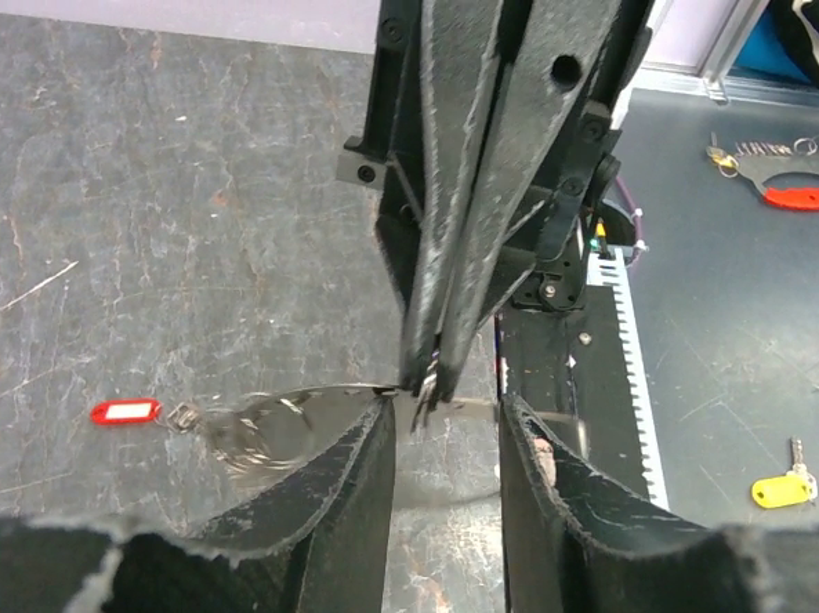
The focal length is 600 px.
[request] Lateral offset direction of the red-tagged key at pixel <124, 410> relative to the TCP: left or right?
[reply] Left
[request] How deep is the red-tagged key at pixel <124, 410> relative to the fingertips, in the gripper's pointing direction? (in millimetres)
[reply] 159 millimetres
